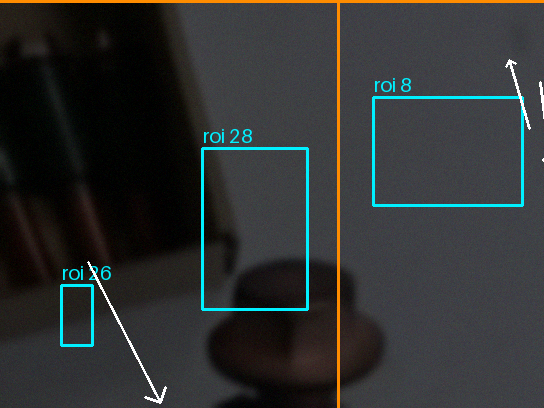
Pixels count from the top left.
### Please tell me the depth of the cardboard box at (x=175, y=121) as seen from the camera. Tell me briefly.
Roughly 0.260 m from the viewpoint.

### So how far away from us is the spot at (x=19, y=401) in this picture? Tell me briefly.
Maybe 0.267 m.

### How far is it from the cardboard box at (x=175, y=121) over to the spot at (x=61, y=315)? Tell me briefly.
0.064 m or so.

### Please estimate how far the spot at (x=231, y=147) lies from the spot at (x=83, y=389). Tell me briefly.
That's roughly 0.088 m.

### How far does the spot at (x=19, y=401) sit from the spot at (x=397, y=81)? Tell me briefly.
roughly 0.156 m

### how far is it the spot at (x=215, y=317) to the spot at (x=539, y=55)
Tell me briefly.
It comes to 0.141 m.

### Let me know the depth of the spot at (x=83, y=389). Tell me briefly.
Somewhere near 0.269 m.

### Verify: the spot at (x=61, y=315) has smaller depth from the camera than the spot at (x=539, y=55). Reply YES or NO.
YES

